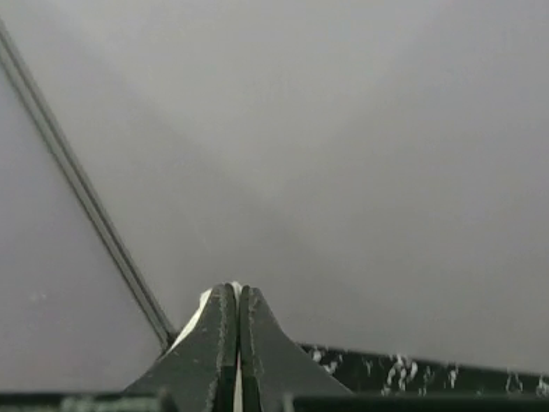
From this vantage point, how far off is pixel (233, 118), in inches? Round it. about 31 in
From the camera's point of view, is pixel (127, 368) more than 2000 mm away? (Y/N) N
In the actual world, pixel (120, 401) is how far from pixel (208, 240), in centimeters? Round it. about 94 cm
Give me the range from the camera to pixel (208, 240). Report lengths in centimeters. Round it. about 97 cm
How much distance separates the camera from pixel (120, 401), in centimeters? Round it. about 3 cm
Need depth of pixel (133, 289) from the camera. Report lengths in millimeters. about 1131 mm
